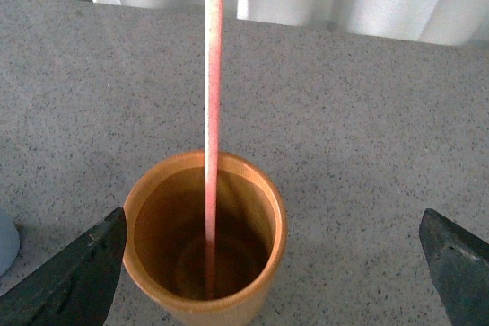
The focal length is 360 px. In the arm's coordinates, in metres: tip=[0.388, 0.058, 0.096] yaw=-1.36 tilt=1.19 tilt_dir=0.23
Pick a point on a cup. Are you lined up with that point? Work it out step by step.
Cup: pixel (240, 262)
Going straight down, the gripper lands at: (261, 287)
Gap right in the image ≈ -0.013 m
Gap up in the image ≈ 0.050 m
Image right, in the arm's axes = (cos(yaw), sin(yaw)) = (cos(-1.36), sin(-1.36)) = (0.209, -0.978)
Image up, in the arm's axes = (-sin(yaw), cos(yaw)) = (0.978, 0.209)
Move = gap right × image right + gap up × image up = -0.013 × (0.209, -0.978) + 0.050 × (0.978, 0.209) = (0.046, 0.023) m
Target = tip + move = (0.388, 0.058) + (0.046, 0.023) = (0.434, 0.081) m
Distance to move = √(0.046² + 0.023²) = 0.051 m
Lined up (within 0.02 m)? 0.051 ≥ 0.02, so no
